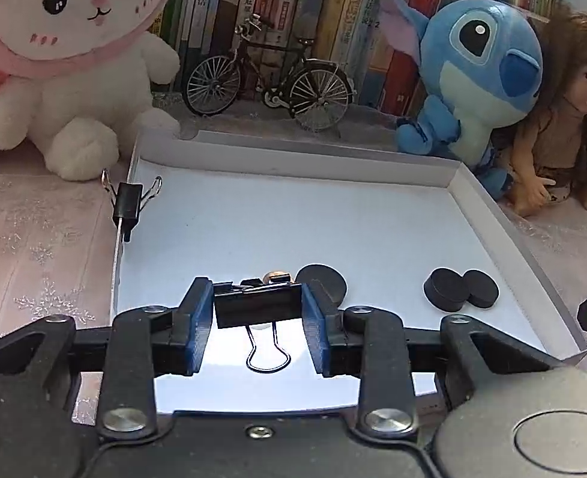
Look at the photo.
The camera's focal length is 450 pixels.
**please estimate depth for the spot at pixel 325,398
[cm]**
Its depth is about 23.5 cm.

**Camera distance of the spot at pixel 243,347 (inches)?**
Around 9.7 in.

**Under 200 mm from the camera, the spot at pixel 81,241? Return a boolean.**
False

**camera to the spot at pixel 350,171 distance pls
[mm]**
Estimated at 389 mm.

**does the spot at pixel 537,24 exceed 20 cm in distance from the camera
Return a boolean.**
True

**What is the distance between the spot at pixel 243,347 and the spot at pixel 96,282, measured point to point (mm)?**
It comes to 96 mm.

